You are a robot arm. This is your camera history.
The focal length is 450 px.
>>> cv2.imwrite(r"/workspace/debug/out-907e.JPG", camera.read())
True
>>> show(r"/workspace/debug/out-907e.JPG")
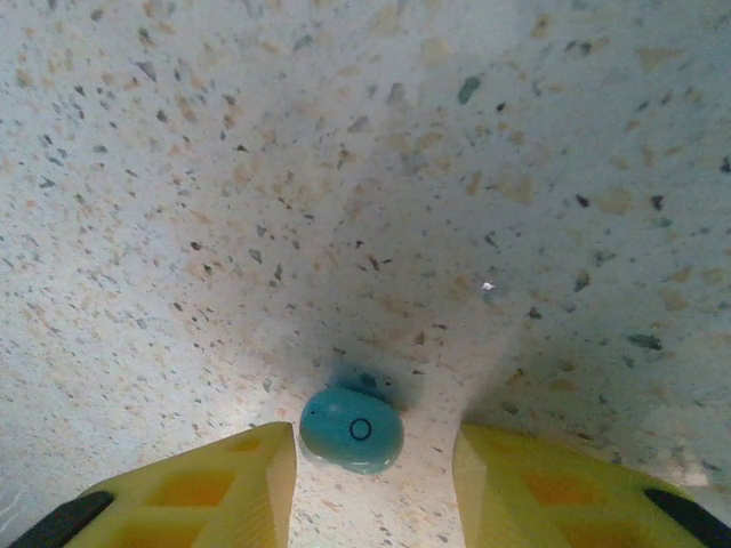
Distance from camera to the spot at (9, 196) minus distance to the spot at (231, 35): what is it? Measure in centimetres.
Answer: about 4.2cm
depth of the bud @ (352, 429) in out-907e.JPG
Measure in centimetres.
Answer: about 8.5cm
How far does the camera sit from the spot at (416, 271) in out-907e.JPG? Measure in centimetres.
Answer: about 7.1cm
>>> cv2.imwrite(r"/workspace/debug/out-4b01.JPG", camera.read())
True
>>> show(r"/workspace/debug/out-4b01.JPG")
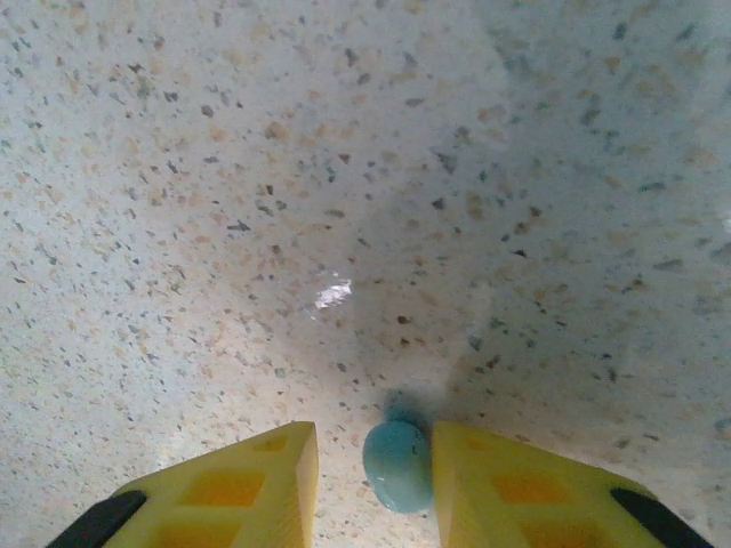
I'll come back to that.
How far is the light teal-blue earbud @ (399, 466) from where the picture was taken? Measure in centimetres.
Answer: about 9.1cm
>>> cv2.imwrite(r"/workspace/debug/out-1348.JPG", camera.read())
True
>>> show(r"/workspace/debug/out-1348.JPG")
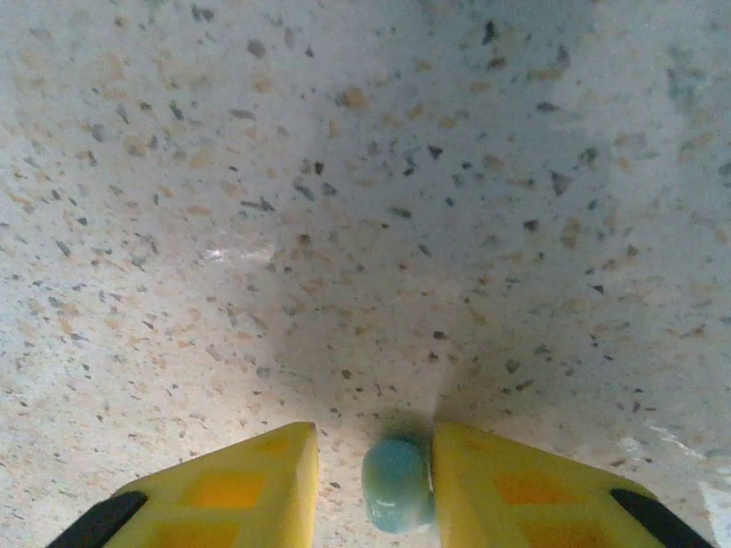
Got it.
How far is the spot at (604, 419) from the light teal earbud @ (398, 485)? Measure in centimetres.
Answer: about 4.2cm
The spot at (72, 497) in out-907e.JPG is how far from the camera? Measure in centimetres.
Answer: about 24.1cm
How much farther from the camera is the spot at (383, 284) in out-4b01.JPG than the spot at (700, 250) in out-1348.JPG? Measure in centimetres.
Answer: 2.3cm
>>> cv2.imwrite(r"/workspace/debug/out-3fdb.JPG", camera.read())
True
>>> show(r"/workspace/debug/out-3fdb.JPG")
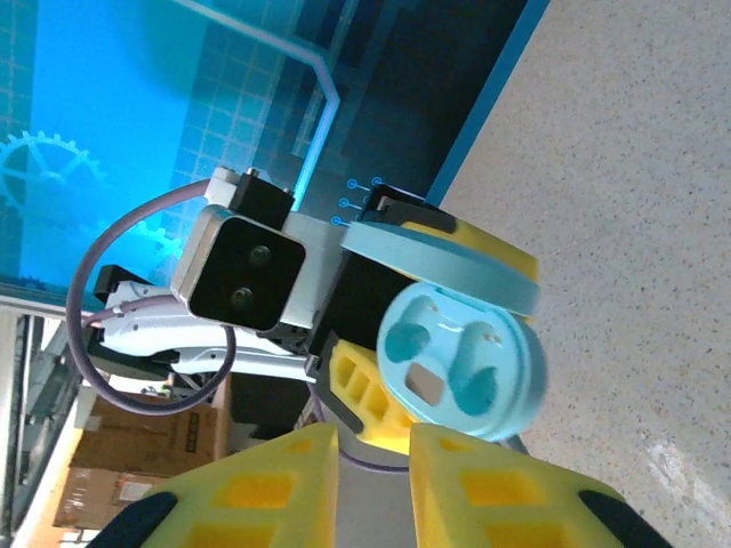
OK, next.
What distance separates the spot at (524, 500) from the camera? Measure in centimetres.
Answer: about 6.7cm
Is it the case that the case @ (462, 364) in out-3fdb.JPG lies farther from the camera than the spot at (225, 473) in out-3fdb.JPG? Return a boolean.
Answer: true
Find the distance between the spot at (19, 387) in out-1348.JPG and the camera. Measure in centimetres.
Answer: about 11.2cm
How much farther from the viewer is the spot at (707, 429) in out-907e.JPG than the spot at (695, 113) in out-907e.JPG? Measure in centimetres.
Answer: about 2.1cm
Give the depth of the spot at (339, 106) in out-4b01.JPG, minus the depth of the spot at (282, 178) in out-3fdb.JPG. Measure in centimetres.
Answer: -66.6cm
